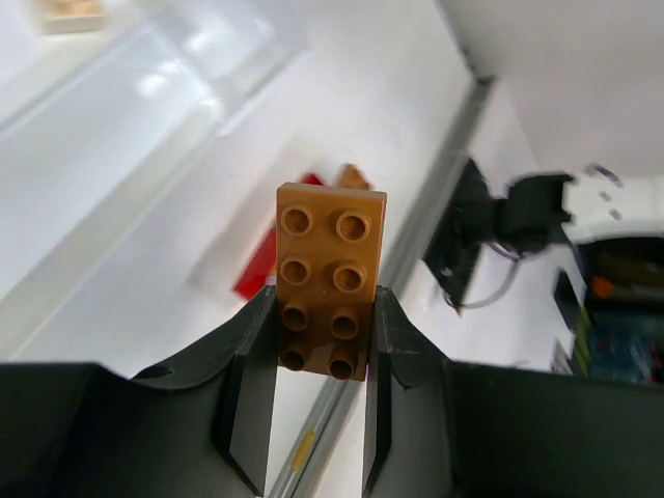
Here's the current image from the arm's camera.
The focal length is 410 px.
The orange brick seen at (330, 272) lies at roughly 0.122 m from the camera.
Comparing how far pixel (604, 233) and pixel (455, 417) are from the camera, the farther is pixel (604, 233).
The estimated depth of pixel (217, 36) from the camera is 0.320 m.
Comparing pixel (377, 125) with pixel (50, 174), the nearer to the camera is pixel (50, 174).
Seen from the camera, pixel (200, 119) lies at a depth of 0.309 m.
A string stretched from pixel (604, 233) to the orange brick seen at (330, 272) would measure 0.422 m.
